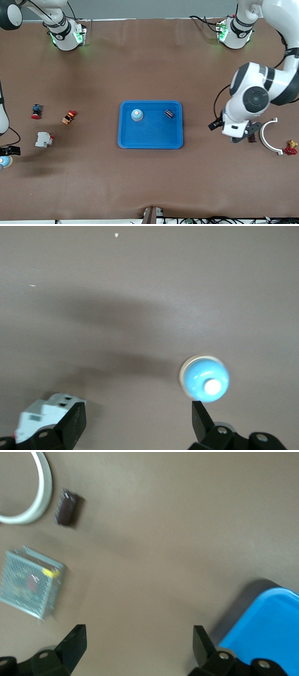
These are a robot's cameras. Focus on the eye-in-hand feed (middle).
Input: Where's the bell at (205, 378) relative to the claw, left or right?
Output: Right, judging by the image.
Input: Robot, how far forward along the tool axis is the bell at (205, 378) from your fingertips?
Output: 6.1 cm in the pointing direction.
